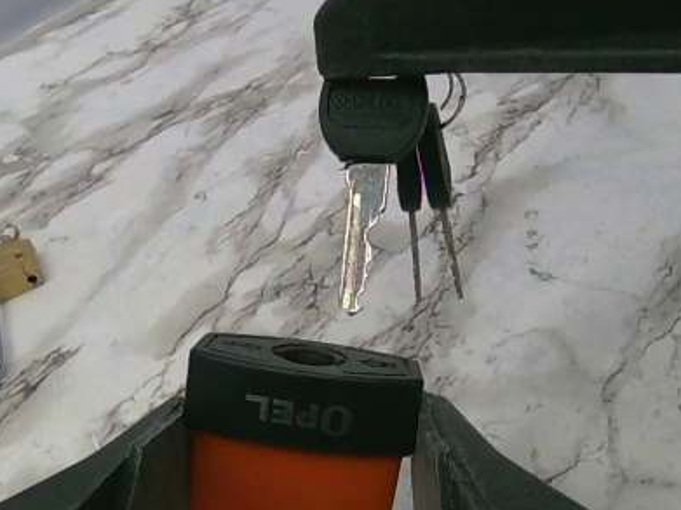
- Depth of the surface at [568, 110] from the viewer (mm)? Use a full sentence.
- The surface at [568, 110] sits 347 mm from the camera.
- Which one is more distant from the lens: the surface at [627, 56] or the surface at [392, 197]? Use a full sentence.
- Between the surface at [392, 197] and the surface at [627, 56], the one that lies farther from the camera is the surface at [392, 197].
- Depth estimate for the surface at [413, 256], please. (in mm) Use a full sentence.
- The range from the camera to the surface at [413, 256] is 288 mm.
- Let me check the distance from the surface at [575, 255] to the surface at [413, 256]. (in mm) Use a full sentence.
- Between the surface at [575, 255] and the surface at [413, 256], the distance is 66 mm.
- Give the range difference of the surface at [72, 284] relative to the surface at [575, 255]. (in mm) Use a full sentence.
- Seen from the camera, the surface at [72, 284] lies further off than the surface at [575, 255] by about 51 mm.
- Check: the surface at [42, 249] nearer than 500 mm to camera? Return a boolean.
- True
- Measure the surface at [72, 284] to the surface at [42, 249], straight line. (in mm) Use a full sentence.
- The real-world distance between the surface at [72, 284] and the surface at [42, 249] is approximately 39 mm.
